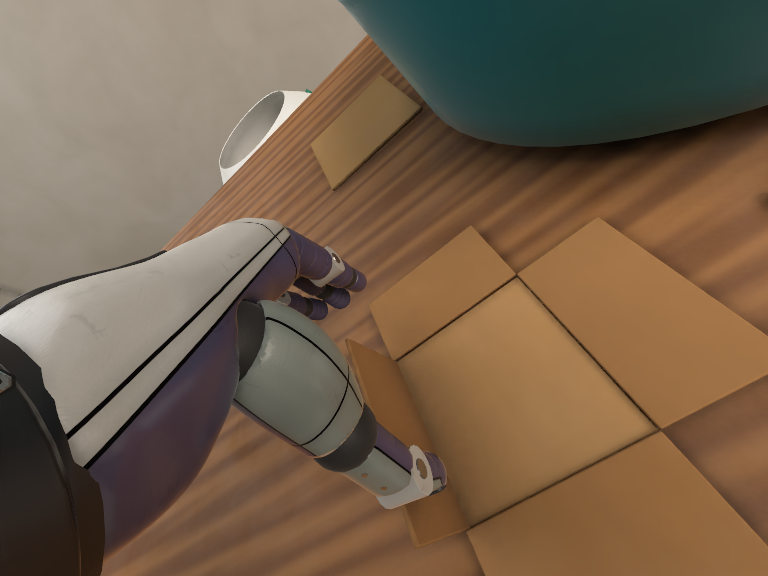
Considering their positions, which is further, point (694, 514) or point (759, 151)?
point (759, 151)

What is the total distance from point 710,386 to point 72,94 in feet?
6.987

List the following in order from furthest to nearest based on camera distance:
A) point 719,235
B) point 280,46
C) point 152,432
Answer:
1. point 280,46
2. point 719,235
3. point 152,432

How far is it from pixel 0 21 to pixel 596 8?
2.041m

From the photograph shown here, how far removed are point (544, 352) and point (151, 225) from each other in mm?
2272

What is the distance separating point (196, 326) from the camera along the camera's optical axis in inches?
2.47

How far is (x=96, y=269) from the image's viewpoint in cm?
194.5

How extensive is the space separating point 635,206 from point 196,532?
15.62 inches

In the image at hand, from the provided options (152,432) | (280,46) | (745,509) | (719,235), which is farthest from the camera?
(280,46)

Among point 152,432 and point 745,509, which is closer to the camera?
point 152,432

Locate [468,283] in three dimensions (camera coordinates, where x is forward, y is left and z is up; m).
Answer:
(0.215, -0.057, 0.003)

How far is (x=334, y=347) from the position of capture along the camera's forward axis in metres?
0.092

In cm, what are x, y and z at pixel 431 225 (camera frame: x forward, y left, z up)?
(26.3, -3.9, 5.1)

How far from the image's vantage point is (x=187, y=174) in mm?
1758

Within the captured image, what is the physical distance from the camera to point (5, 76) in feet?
4.216

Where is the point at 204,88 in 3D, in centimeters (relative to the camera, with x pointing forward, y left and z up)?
(152.8, 85.5, 95.0)

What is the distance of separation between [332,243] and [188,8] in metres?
1.678

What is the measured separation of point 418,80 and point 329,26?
173.4 cm

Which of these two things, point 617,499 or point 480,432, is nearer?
point 617,499

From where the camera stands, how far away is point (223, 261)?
0.083 metres

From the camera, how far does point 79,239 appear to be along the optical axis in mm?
1796

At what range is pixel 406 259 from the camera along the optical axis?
0.263 meters

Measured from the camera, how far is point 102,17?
126.6 centimetres
